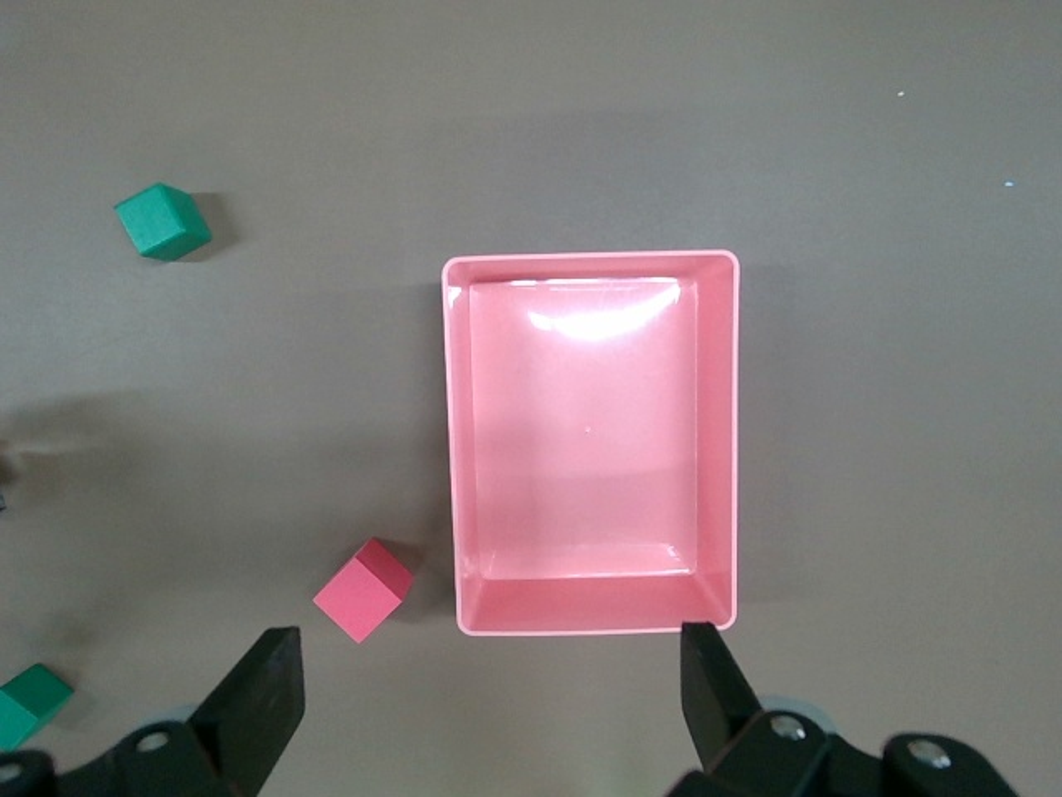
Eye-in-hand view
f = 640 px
The width of the red cube at x=362, y=588 is 3.1in.
In the real scene, the bin at x=457, y=430 and the red cube at x=362, y=588 are separated by 7.0in, point to point.
In this image, the depth of the bin at x=457, y=430 is roughly 21.5in.
The z-distance from the camera to the red cube at x=362, y=588 is 23.1in.
